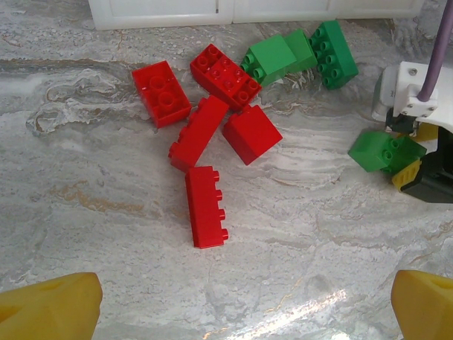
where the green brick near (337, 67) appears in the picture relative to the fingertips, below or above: Above.
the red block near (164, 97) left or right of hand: Left.
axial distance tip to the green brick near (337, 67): 25.3 centimetres.
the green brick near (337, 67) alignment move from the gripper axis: Right 9.5 centimetres / up 4.6 centimetres.
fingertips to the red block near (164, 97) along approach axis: 18.0 centimetres.
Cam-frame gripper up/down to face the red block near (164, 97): Up.
